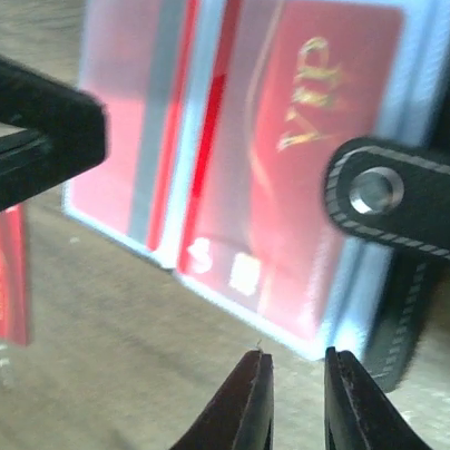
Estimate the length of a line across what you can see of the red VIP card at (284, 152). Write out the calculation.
Physical size ≈ 8.5 cm
Opposite edges: (248, 309), (319, 0)
Apparent size = √((319 − 248)² + (309 − 0)²) = 317 px
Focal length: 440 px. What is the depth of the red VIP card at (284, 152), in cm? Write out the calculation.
Distance from the camera = focal length × physical size / apparent size = 440 × 8.5 / 317 = 11.8 cm
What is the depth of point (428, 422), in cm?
11.3
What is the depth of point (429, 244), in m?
0.088
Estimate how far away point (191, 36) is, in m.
0.133
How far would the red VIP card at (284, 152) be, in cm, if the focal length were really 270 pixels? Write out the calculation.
Distance from the camera = focal length × physical size / apparent size = 270 × 8.5 / 317 = 7.2 cm
